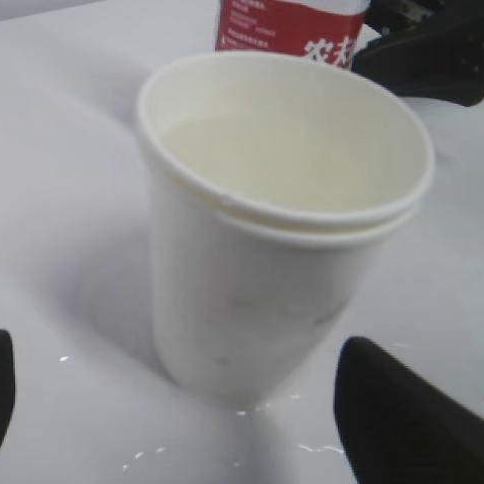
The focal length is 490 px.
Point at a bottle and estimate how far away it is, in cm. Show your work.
Pixel: (318, 30)
Edge pixels: (219, 18), (358, 34)
Size in the image = sqrt((358 - 219)^2 + (34 - 18)^2) = 140 px
Actual size: about 4.7 cm
Depth = focal length * actual size / size in the image = 490 * 4.7 / 140 = 16.4 cm
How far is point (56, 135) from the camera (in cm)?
25.5
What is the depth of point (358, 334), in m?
0.169
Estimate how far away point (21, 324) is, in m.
0.160
